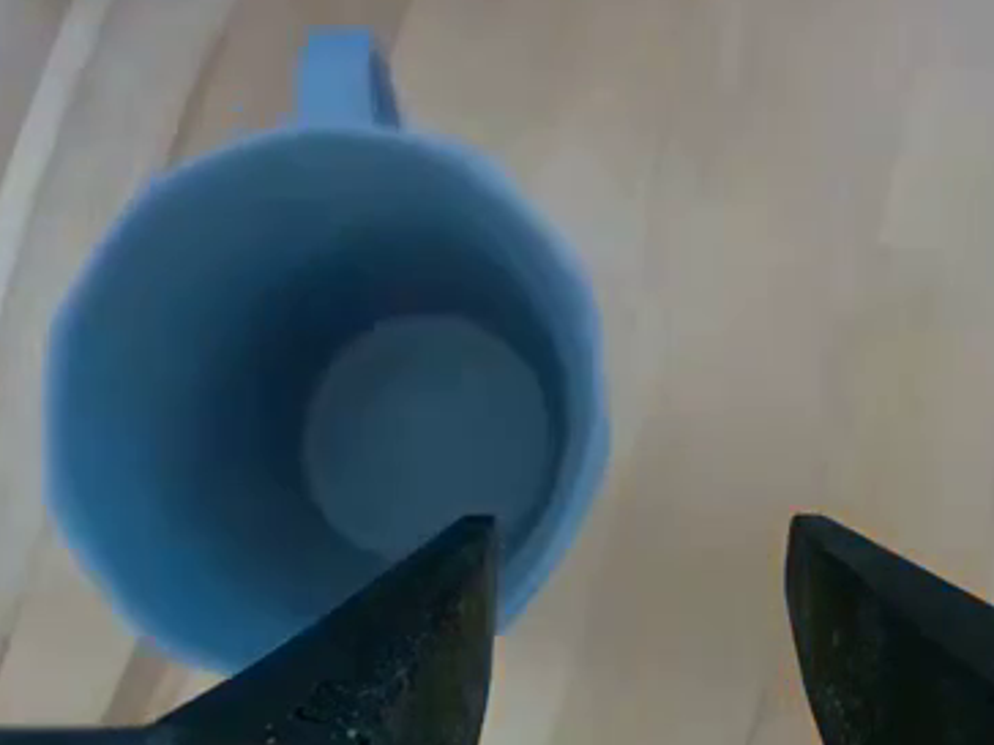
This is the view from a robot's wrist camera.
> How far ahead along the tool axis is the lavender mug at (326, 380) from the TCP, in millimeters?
The lavender mug at (326, 380): 121 millimeters.
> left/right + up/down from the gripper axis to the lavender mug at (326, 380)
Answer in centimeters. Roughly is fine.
It's 7 centimeters left and 2 centimeters down in the gripper's frame.
